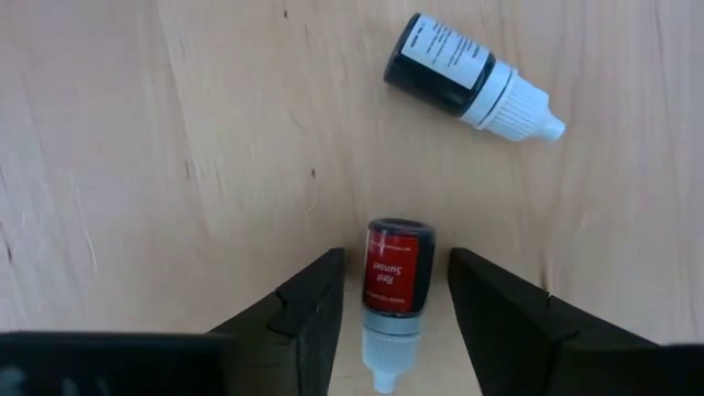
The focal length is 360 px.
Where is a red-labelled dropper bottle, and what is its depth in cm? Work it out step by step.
Position in the image: (399, 238)
Opposite edges: (363, 303), (422, 308)
Apparent size = sqrt((422 - 363)**2 + (308 - 303)**2) = 59 px
Physical size ~ 1.5 cm
Distance = focal length * physical size / apparent size = 360 * 1.5 / 59 = 9.2 cm
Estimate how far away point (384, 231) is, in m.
0.088
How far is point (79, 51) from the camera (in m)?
0.097
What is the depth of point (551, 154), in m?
0.095
